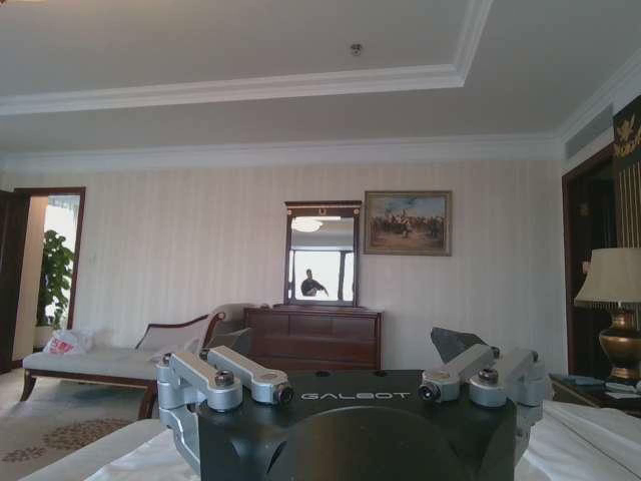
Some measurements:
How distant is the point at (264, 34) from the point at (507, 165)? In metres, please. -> about 2.43 m
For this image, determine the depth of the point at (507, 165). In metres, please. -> about 3.61 m
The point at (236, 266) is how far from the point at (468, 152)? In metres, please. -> about 2.48 m
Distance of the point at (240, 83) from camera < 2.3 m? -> no
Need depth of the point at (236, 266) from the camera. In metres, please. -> about 3.96 m
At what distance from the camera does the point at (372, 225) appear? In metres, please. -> about 3.76 m
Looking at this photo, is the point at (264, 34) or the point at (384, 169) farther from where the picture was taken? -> the point at (384, 169)
